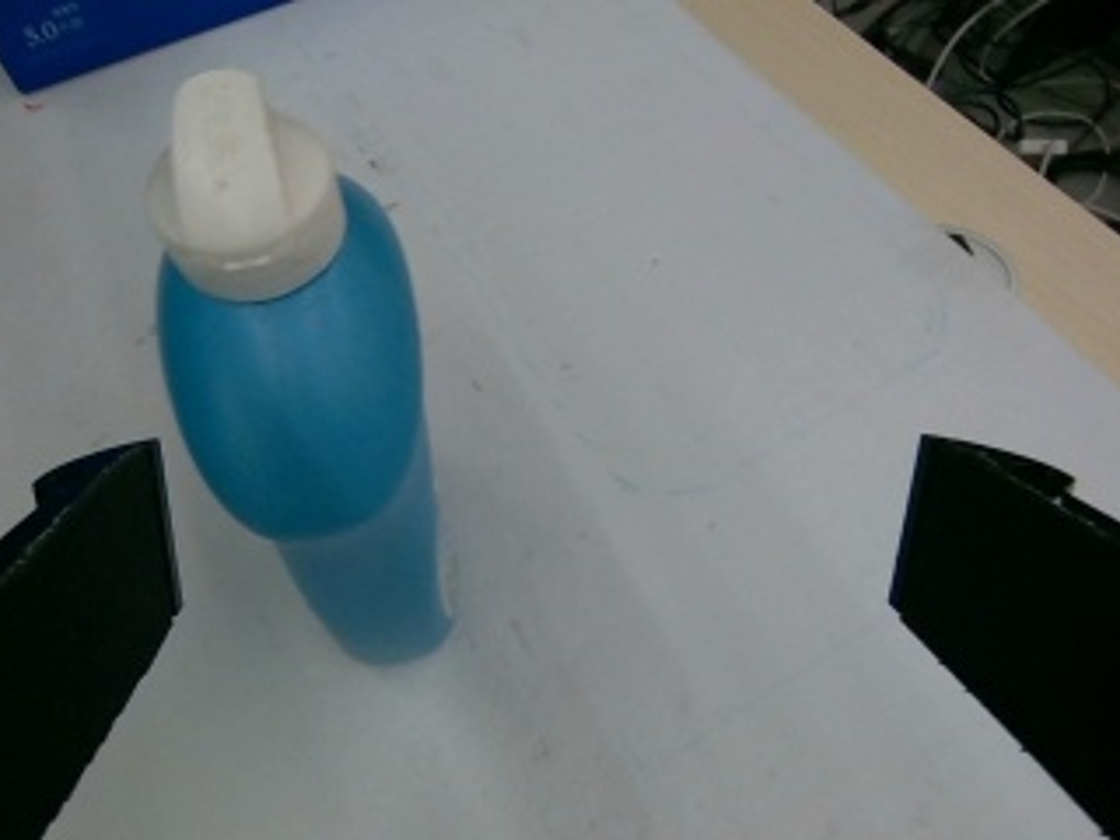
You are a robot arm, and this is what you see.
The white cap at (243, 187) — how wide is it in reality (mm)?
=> 33 mm wide.
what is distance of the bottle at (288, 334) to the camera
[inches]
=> Looks like 5 in.
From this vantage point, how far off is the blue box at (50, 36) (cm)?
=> That's 41 cm.
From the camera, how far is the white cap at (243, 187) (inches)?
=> Approximately 5 in.
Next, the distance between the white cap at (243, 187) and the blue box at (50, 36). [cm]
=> approx 39 cm
